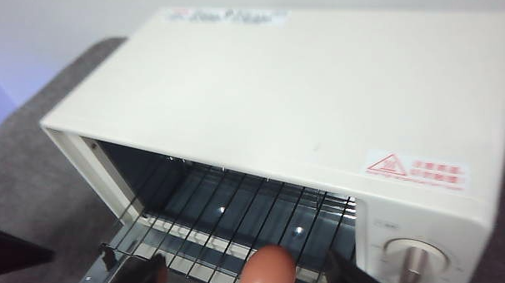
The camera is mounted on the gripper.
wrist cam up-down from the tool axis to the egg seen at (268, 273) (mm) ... down 114
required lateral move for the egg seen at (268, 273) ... right
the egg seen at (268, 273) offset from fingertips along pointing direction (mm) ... 152
